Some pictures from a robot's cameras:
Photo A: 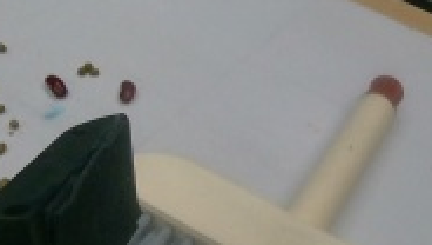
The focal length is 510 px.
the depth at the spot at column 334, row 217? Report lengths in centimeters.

23.9 centimetres

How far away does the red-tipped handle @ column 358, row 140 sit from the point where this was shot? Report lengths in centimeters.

27.5 centimetres

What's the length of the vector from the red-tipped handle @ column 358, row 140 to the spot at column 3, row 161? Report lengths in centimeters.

17.5 centimetres

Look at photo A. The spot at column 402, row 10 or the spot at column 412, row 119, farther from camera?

the spot at column 402, row 10

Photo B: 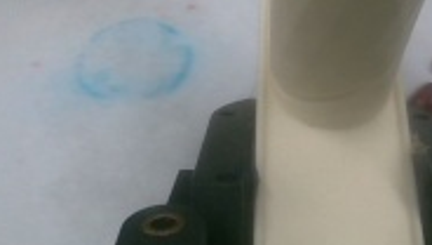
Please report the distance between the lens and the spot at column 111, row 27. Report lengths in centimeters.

23.2 centimetres

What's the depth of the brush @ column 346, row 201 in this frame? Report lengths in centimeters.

8.4 centimetres

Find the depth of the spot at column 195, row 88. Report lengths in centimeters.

20.7 centimetres

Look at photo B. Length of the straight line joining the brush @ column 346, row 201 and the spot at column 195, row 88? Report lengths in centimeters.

12.9 centimetres

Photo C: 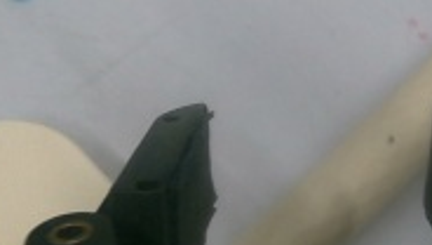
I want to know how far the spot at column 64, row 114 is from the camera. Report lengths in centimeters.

16.5 centimetres

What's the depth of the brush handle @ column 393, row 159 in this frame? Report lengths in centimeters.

14.1 centimetres

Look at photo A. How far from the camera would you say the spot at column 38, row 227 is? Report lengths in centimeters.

6.7 centimetres

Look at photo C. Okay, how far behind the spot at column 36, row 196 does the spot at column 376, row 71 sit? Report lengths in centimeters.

3.8 centimetres

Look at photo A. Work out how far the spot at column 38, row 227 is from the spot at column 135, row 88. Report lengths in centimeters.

22.3 centimetres

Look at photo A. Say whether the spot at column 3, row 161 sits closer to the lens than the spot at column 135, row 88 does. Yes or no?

yes

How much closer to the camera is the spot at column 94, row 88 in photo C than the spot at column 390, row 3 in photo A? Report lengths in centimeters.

32.2 centimetres

